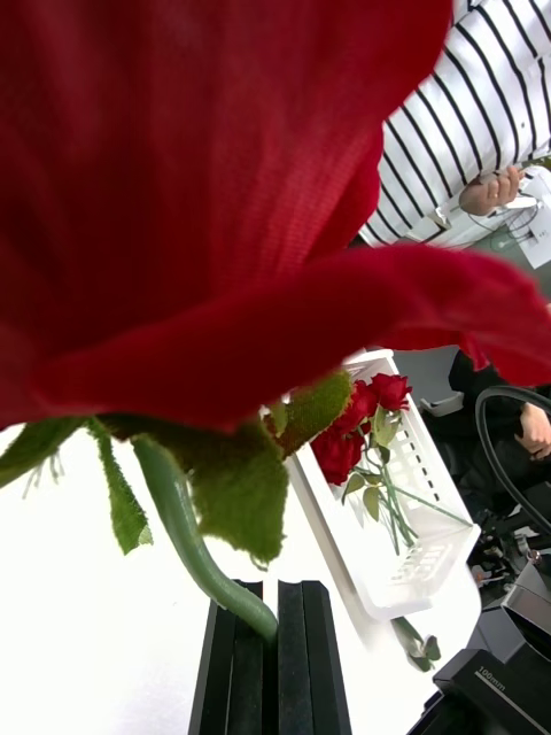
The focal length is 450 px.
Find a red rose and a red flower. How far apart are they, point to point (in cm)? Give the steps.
Red rose: pixel (389, 392), depth: about 74.3 cm
Red flower: pixel (362, 402), depth: about 68.0 cm
Offset in the image plane: about 5.9 cm
Depth offset = 74.3 - 68.0 = 6.3 cm
Straight-line distance = sqrt(offset in the image plane^2 + depth offset^2) = sqrt(5.9^2 + 6.3^2) = 8.6 cm
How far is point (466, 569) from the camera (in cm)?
96.1
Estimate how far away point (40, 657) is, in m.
0.355
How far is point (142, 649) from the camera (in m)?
0.413
